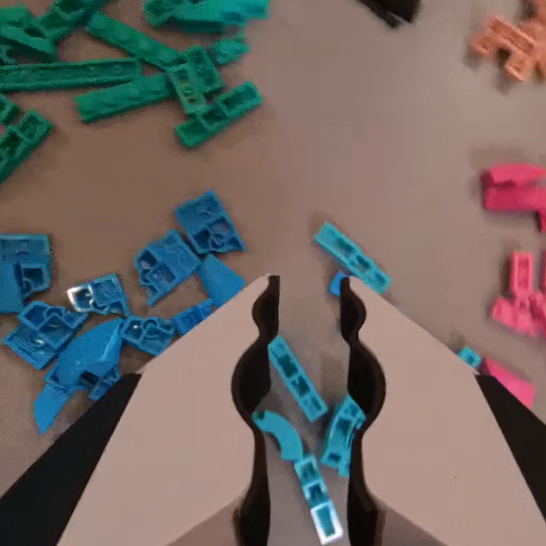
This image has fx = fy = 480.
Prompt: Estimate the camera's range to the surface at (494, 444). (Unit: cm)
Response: approximately 7.4 cm

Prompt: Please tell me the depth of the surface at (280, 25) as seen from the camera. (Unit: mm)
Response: approximately 192 mm

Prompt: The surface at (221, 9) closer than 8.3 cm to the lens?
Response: no

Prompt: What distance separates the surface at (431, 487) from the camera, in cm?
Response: approximately 6.8 cm

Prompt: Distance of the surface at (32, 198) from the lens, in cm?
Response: approximately 17.7 cm

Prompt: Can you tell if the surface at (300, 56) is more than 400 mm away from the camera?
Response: no

